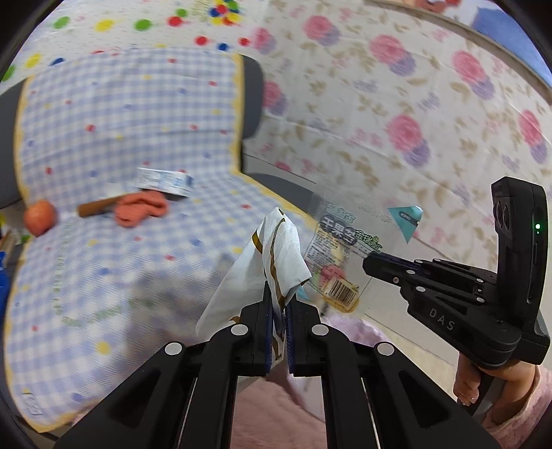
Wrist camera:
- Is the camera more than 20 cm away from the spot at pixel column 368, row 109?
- yep
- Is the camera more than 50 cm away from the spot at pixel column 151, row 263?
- nope
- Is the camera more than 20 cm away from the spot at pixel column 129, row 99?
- yep
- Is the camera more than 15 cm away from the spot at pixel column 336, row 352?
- nope
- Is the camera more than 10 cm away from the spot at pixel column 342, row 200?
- yep
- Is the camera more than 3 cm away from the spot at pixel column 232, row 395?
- yep
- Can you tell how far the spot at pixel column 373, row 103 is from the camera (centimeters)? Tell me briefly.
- Looks like 49.1 cm.
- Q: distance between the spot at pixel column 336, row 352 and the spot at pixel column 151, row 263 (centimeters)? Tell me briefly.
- Looks like 24.4 cm.
